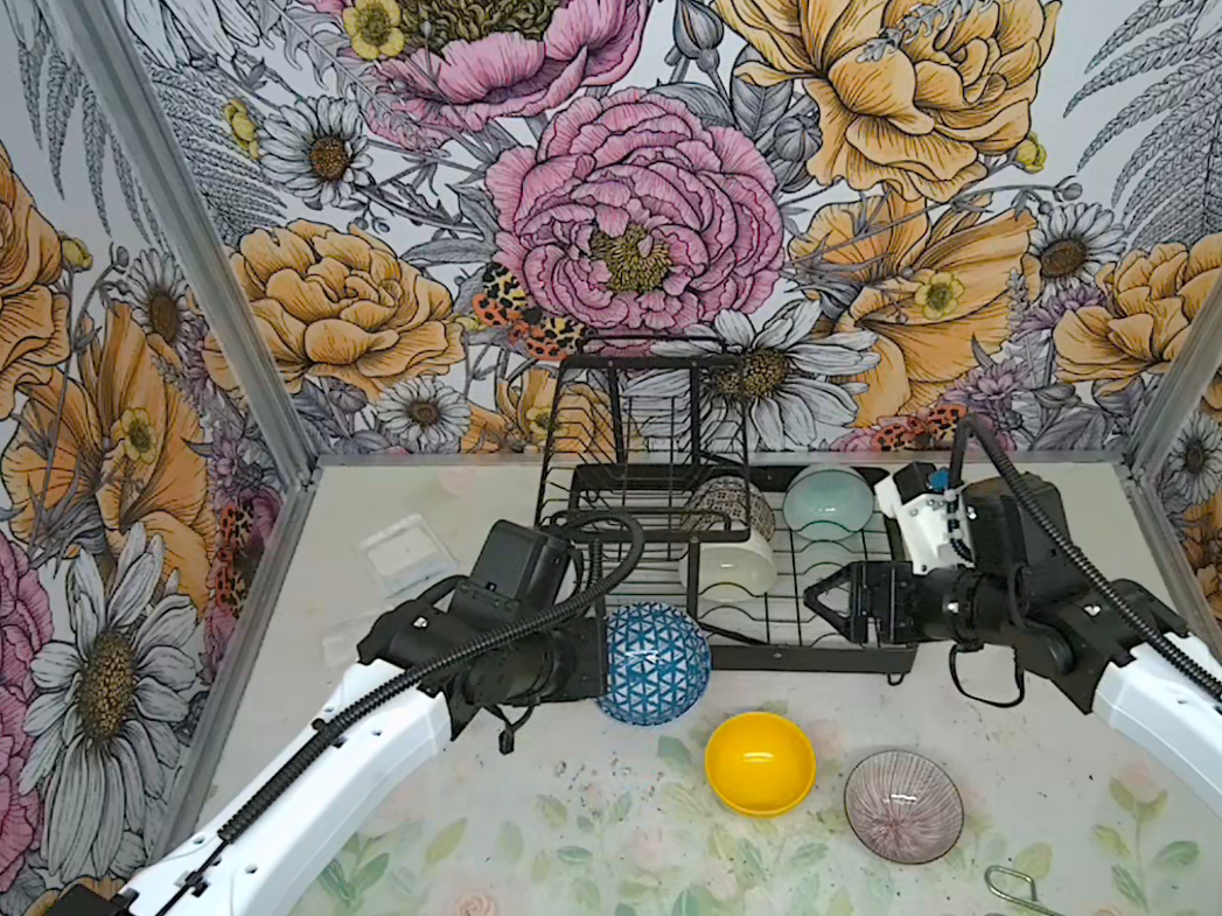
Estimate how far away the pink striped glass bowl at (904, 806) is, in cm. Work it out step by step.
Edge pixels: (843, 806), (964, 806)
Physical size: about 11.9 cm
Apparent size = 964 - 843 = 121 px
Focal length: about 890 px
Depth = focal length * physical size / apparent size = 890 * 11.9 / 121 = 87.5 cm
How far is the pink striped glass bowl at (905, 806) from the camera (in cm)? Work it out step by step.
Edge pixels: (905, 748), (905, 864)
Physical size: about 11.1 cm
Apparent size = 864 - 748 = 116 px
Depth = focal length * physical size / apparent size = 890 * 11.1 / 116 = 85.2 cm
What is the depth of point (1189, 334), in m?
1.124
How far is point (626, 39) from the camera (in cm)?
86.4
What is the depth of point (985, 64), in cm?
88.4
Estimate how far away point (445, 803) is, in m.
0.924
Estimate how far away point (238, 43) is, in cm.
86.0
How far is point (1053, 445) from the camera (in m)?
1.287
